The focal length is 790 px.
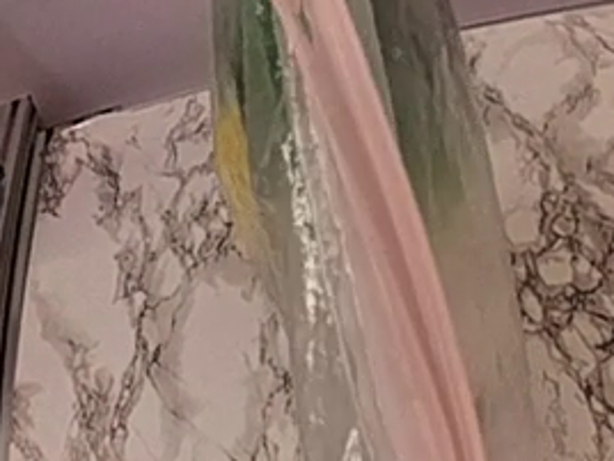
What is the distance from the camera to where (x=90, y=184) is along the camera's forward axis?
0.635 meters

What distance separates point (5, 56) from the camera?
72.9cm

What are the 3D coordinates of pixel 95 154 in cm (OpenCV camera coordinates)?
(-18.3, -6.5, 66.4)

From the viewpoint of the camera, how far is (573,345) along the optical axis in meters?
0.434

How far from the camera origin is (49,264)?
0.579 m

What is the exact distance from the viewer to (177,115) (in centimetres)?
67.6

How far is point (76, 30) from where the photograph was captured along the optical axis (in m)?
0.722

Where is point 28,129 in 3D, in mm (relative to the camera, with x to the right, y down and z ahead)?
(-270, -98, 731)

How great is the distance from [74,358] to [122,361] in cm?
3.7

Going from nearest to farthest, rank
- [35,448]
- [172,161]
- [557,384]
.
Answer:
[557,384] < [35,448] < [172,161]

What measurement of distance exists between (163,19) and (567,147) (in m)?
0.395

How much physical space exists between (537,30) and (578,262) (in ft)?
0.906

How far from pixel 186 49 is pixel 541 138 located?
36.3 cm

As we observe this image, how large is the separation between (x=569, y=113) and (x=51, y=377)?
420mm

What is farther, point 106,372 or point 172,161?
point 172,161

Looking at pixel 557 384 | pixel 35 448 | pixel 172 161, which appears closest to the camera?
pixel 557 384

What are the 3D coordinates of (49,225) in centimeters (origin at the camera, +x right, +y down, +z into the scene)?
(-20.6, -0.5, 61.0)

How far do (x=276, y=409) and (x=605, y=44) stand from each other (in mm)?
423

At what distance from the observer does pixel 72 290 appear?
0.555 meters

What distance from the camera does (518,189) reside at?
531 mm

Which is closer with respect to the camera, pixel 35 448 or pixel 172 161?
pixel 35 448

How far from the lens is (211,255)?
1.795 ft
